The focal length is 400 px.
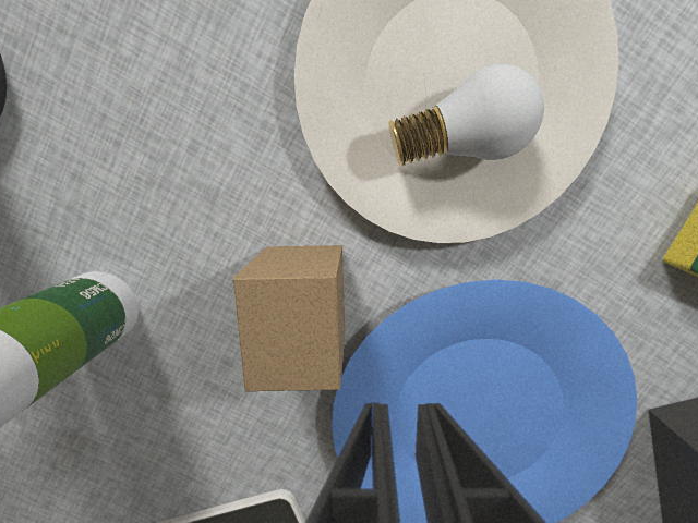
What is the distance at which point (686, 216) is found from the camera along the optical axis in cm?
24.7

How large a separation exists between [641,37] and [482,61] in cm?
9.3

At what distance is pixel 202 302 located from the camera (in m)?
0.270

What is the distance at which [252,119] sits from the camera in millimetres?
240

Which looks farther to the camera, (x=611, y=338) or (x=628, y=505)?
(x=628, y=505)

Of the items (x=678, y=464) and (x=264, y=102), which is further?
(x=678, y=464)

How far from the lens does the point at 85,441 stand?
30.0 centimetres

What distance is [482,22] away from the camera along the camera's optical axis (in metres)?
0.219

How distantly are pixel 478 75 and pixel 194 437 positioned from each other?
303 mm

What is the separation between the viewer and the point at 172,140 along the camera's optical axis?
244 millimetres

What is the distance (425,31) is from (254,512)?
350 millimetres

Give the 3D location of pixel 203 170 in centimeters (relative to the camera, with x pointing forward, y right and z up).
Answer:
(24.8, -9.0, 5.6)

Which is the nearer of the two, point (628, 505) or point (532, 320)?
point (532, 320)

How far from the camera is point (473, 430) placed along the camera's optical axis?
28.5 centimetres

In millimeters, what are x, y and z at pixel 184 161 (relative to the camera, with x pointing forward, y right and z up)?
(247, -101, 61)

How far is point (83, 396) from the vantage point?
290 millimetres

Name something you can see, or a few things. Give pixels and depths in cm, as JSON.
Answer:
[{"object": "bottle", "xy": [5, 361], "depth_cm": 17.5}, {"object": "plate", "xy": [422, 64], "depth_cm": 22.6}, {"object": "box", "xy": [291, 318], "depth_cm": 19.4}, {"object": "bulb", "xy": [474, 119], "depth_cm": 19.2}]

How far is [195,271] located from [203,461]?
0.149m
